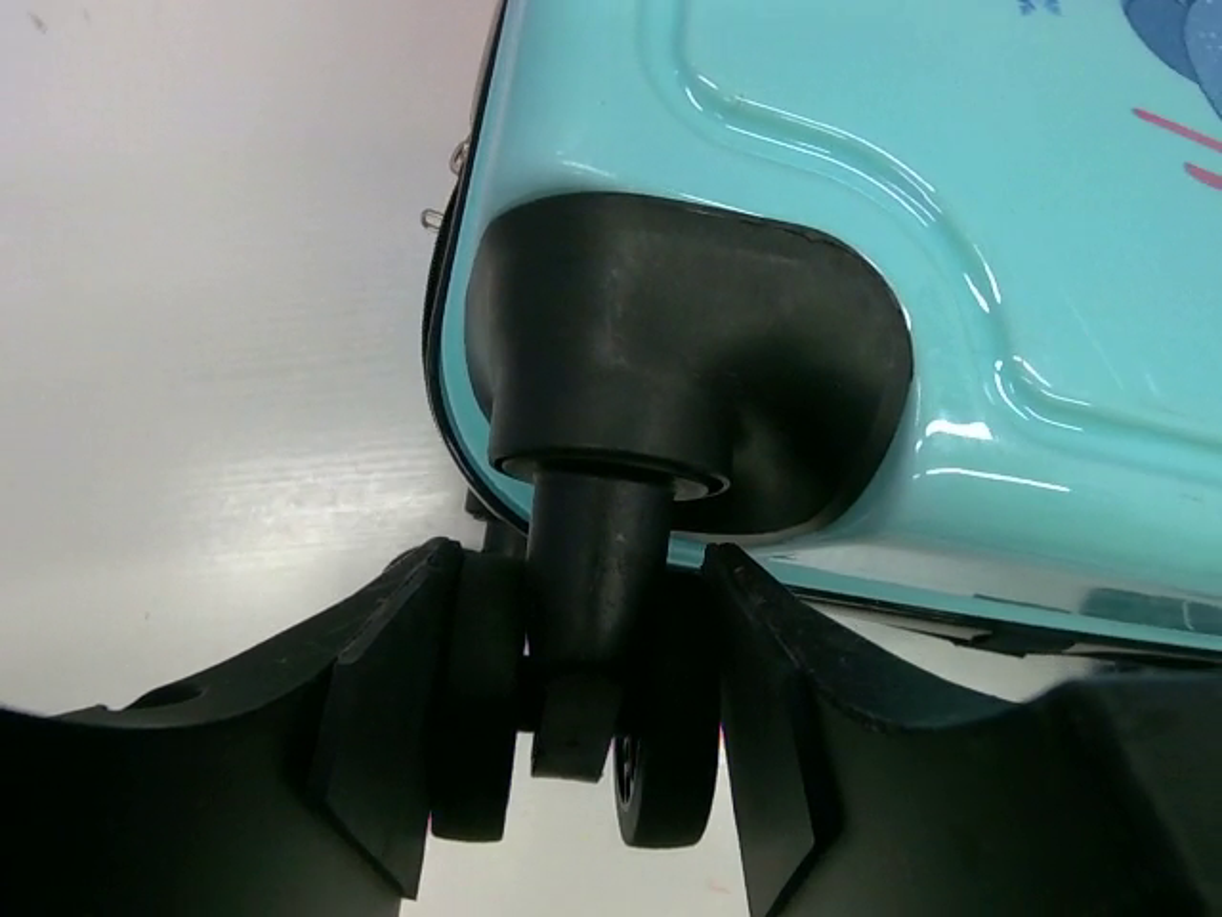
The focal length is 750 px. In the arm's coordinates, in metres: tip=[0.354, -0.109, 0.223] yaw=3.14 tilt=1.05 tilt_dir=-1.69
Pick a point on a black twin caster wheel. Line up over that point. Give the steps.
Black twin caster wheel: at (671, 765)
Spot straight below the gripper: (587, 550)
Offset right in the image ≈ 0.010 m
Offset up in the image ≈ -0.036 m
Image right, in the arm's axes = (cos(yaw), sin(yaw)) = (cos(3.14), sin(3.14)) = (-1.000, 0.002)
Image up, in the arm's axes = (-sin(yaw), cos(yaw)) = (-0.002, -1.000)
Move = offset right · image right + offset up · image up = 0.010 · (-1.000, 0.002) + (-0.036) · (-0.002, -1.000) = (-0.010, 0.036) m
Target = tip + move = (0.354, -0.109) + (-0.010, 0.036) = (0.344, -0.073) m
Length of the move = √((-0.010)² + 0.036²) = 0.037 m
Lined up to begin with (within 0.02 m)? 0.037 ≥ 0.02, so no
